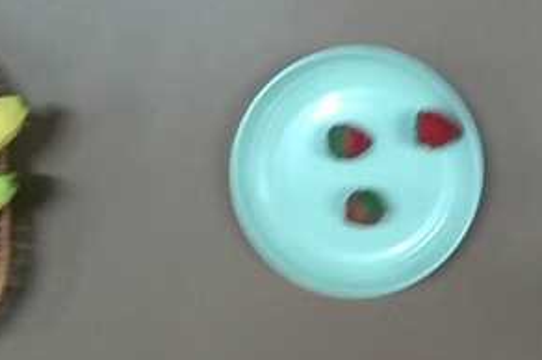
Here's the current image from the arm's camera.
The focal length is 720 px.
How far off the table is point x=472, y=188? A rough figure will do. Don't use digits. Two centimetres.
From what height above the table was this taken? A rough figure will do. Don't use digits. Fifty-nine centimetres.
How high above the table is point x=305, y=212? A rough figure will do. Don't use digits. Zero centimetres.
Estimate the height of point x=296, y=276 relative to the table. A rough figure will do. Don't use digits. Two centimetres.
